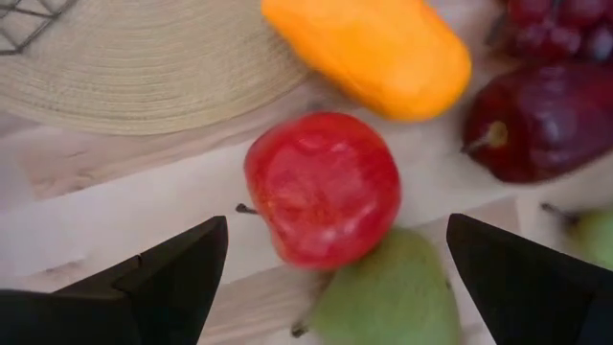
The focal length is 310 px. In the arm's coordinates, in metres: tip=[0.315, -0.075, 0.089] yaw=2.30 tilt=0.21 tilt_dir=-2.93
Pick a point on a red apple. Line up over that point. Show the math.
Red apple: at (322, 171)
Going straight down, the gripper lands at: (328, 213)
Gap right in the picture ≈ -0.003 m
Gap up in the picture ≈ 0.018 m
Picture right, in the arm's axes = (cos(yaw), sin(yaw)) = (cos(2.30), sin(2.30)) = (-0.666, 0.746)
Picture up, in the arm's axes = (-sin(yaw), cos(yaw)) = (-0.746, -0.666)
Move = gap right · picture right + gap up · picture up = -0.003 · (-0.666, 0.746) + 0.018 · (-0.746, -0.666) = (-0.011, -0.014) m
New position = tip + move = (0.315, -0.075) + (-0.011, -0.014) = (0.304, -0.089) m
Length of the move = √((-0.011)² + (-0.014)²) = 0.018 m
Lined up to begin with (within 0.02 m)? 0.018 < 0.02, so yes
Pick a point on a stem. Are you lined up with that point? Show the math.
Stem: at (245, 210)
Going straight down, the gripper lands at: (328, 213)
Gap right in the picture ≈ -0.044 m
Gap up in the picture ≈ -0.019 m
Picture right, in the arm's axes = (cos(yaw), sin(yaw)) = (cos(2.30), sin(2.30)) = (-0.666, 0.746)
Picture up, in the arm's axes = (-sin(yaw), cos(yaw)) = (-0.746, -0.666)
Move = gap right · picture right + gap up · picture up = -0.044 · (-0.666, 0.746) + (-0.019) · (-0.746, -0.666) = (0.043, -0.020) m
New position = tip + move = (0.315, -0.075) + (0.043, -0.020) = (0.358, -0.095) m
Length of the move = √(0.043² + (-0.020)²) = 0.047 m
Lined up (within 0.02 m)? 0.047 ≥ 0.02, so no
